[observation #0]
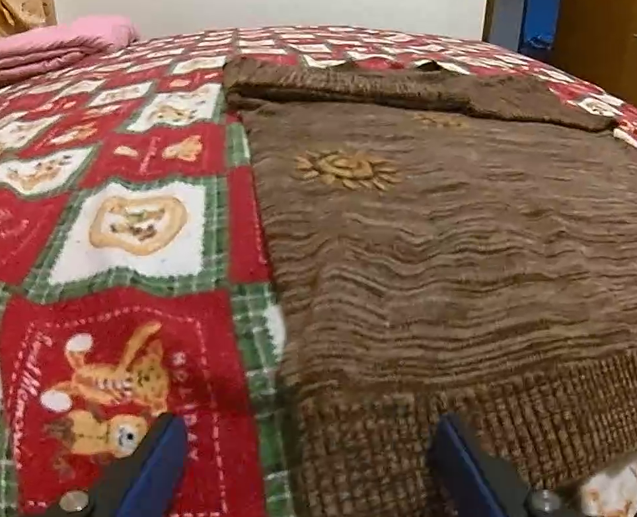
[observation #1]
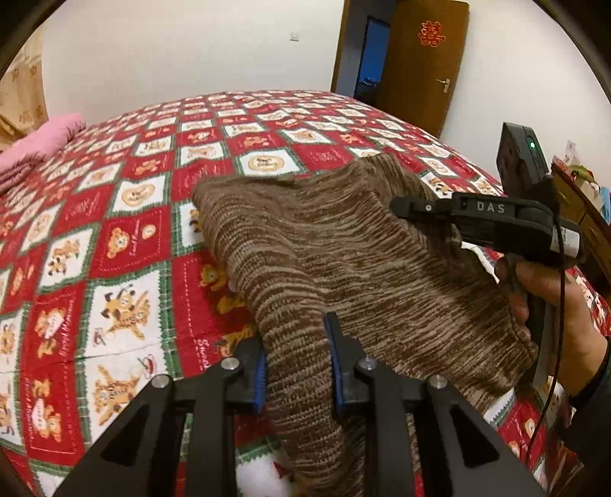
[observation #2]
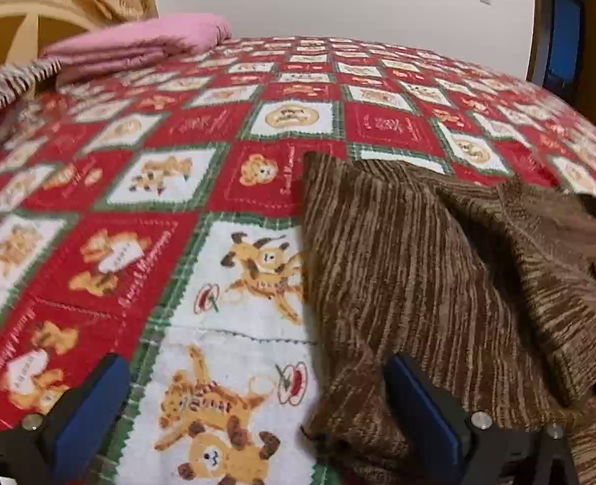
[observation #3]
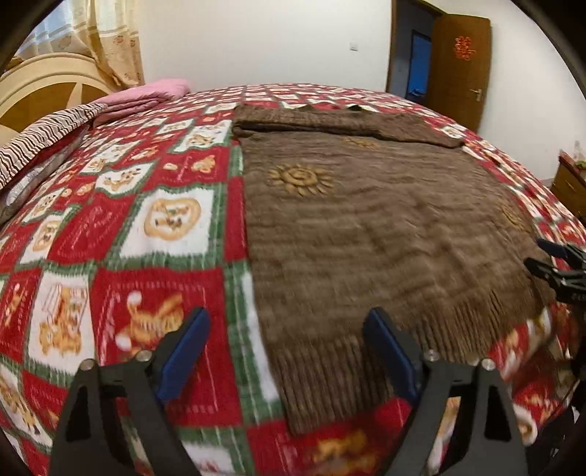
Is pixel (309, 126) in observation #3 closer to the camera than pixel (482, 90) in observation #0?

yep

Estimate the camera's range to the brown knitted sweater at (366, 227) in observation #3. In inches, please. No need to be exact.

6 inches

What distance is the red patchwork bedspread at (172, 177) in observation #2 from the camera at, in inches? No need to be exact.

9 inches

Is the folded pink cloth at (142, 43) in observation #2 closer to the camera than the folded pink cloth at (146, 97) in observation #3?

yep

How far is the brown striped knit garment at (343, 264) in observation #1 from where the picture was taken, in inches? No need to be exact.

7 inches

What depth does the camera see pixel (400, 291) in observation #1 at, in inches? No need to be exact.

6 inches

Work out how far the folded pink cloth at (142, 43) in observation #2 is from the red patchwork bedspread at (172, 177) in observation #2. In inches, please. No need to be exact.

26 inches

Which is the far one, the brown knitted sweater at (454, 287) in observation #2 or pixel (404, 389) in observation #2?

the brown knitted sweater at (454, 287) in observation #2

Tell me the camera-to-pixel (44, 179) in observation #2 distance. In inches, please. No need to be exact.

9 inches

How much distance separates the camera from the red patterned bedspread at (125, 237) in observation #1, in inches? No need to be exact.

8 inches

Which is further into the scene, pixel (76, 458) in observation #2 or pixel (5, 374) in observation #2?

pixel (5, 374) in observation #2

